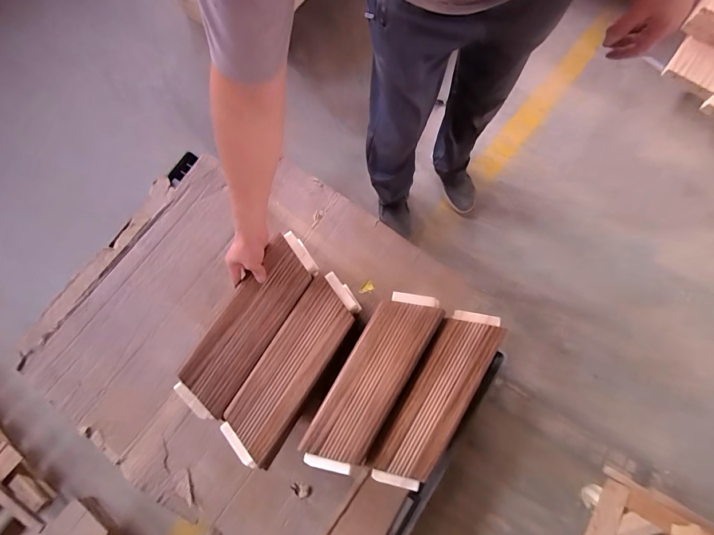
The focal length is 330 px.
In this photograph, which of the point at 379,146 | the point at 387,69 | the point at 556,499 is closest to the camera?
the point at 387,69

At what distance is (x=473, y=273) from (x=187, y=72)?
1487mm

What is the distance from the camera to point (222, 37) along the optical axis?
1.048 ft

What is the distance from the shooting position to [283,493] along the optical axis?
36.26 inches

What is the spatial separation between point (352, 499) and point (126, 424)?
2.286 feet

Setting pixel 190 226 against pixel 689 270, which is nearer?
pixel 190 226

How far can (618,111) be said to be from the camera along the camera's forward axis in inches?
52.71

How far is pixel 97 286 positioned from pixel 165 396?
0.418 meters

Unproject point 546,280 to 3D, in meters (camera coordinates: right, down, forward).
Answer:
(0.687, 0.049, 1.199)

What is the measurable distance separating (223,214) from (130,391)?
61.2 centimetres

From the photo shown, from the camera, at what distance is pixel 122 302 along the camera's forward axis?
3.483ft

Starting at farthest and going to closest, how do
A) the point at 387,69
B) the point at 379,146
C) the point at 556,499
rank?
1. the point at 556,499
2. the point at 379,146
3. the point at 387,69

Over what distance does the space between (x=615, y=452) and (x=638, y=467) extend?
8.9 cm

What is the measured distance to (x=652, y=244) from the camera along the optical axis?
1.264 m

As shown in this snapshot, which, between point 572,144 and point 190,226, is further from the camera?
point 572,144

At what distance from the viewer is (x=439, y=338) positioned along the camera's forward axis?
2.239ft

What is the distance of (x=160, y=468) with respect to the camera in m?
0.946

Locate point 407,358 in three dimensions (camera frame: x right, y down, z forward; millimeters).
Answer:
(100, 181, 660)

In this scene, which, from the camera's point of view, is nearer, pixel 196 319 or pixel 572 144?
pixel 196 319

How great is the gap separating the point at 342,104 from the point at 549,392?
52.01 inches

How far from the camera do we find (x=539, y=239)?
1244 millimetres

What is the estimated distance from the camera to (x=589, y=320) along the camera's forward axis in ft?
3.817

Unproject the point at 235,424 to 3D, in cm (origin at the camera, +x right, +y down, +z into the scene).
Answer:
(-23.7, 30.6, 64.6)
